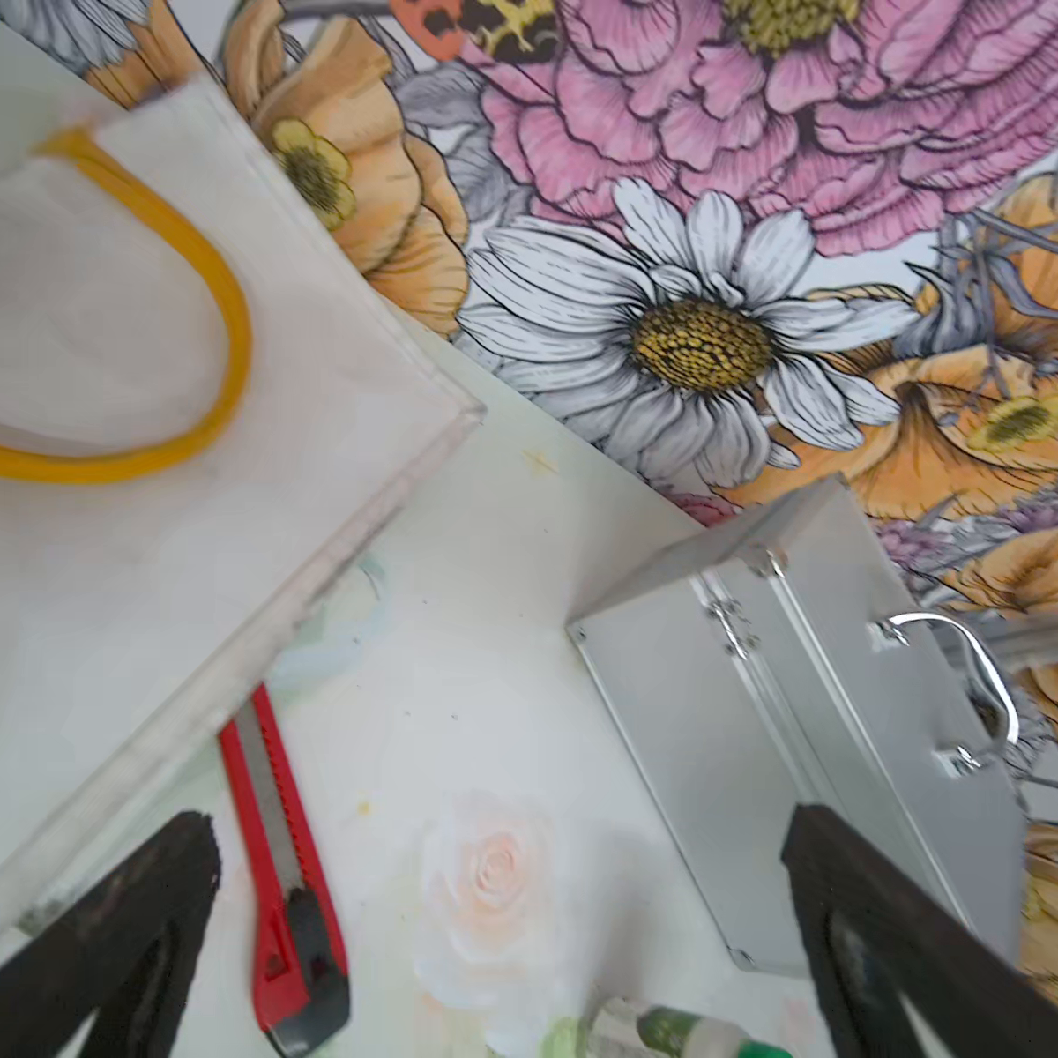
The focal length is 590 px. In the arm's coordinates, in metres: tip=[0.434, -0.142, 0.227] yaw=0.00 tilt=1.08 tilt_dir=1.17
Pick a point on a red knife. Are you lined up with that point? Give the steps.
Red knife: at (282, 871)
Where the gripper would land if it went straight down: (205, 844)
Error right in the picture ~ 0.034 m
Error up in the picture ~ -0.010 m
Picture right, in the arm's axes = (cos(yaw), sin(yaw)) = (cos(0.00), sin(0.00)) = (1.000, 0.000)
Picture up, in the arm's axes = (-sin(yaw), cos(yaw)) = (0.000, 1.000)
Move = error right * picture right + error up * picture up = 0.034 * (1.000, 0.000) + (-0.010) * (0.000, 1.000) = (0.034, -0.010) m
New position = tip + move = (0.434, -0.142) + (0.034, -0.010) = (0.468, -0.152) m
Distance to move = sqrt(0.034**2 + (-0.010)**2) = 0.035 m
Lined up (within 0.02 m)? 0.035 >= 0.02, so no
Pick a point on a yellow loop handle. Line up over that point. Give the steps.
Yellow loop handle: at (121, 459)
Where the gripper would land if it went straight down: (205, 844)
Error right in the picture ~ -0.070 m
Error up in the picture ~ 0.142 m
Picture right, in the arm's axes = (cos(yaw), sin(yaw)) = (cos(0.00), sin(0.00)) = (1.000, 0.000)
Picture up, in the arm's axes = (-sin(yaw), cos(yaw)) = (0.000, 1.000)
Move = error right * picture right + error up * picture up = -0.070 * (1.000, 0.000) + 0.142 * (0.000, 1.000) = (-0.070, 0.142) m
New position = tip + move = (0.434, -0.142) + (-0.070, 0.142) = (0.364, 0.000) m
Distance to move = sqrt((-0.070)**2 + 0.142**2) = 0.158 m
Lined up before the move (within 0.02 m)? 0.158 >= 0.02, so no
